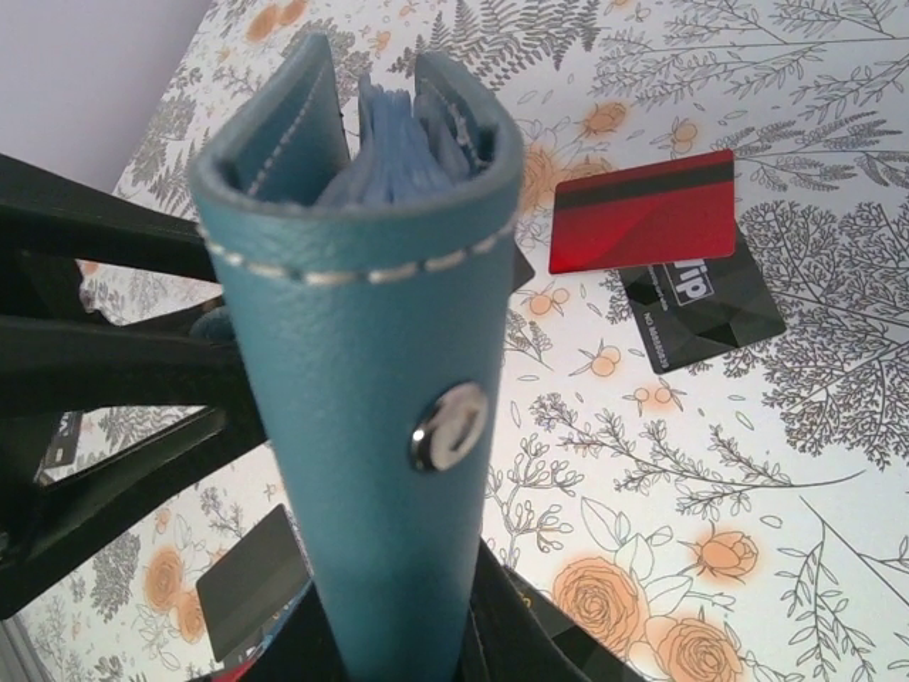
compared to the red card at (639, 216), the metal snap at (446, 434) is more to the left in this shot.
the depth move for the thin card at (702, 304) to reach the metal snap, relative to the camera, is closer
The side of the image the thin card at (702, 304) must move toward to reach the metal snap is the left.
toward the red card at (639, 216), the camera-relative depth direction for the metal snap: farther
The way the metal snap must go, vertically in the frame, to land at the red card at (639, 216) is up.
